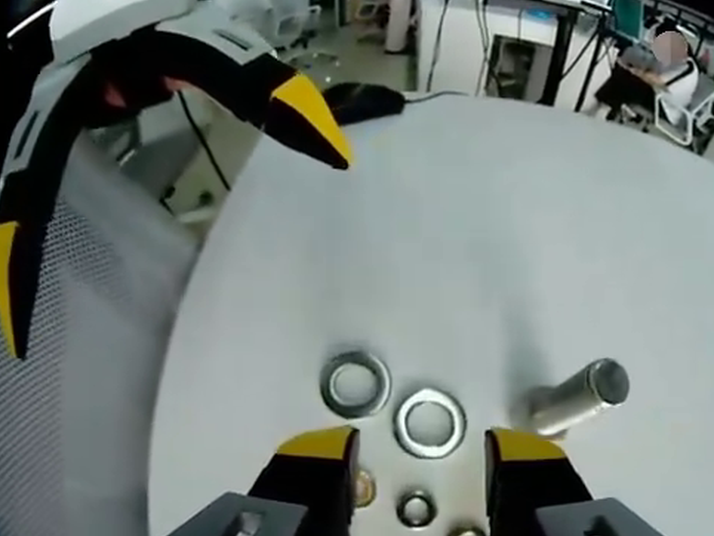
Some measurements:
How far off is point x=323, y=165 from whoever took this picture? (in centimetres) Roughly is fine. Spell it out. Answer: twenty-seven centimetres
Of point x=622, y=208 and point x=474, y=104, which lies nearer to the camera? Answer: point x=622, y=208
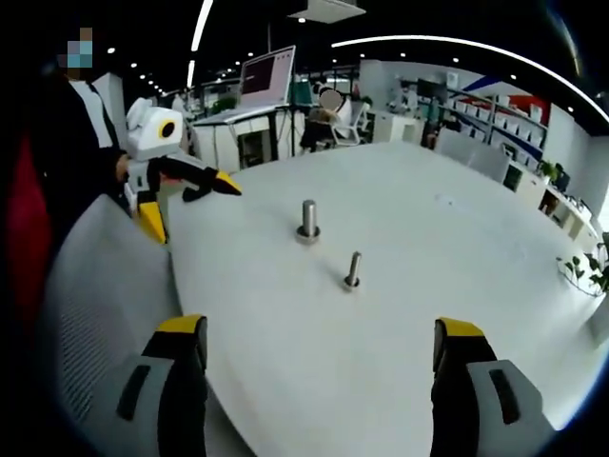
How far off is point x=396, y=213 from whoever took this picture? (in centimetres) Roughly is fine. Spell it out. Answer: thirty-nine centimetres
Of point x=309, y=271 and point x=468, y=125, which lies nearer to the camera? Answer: point x=309, y=271
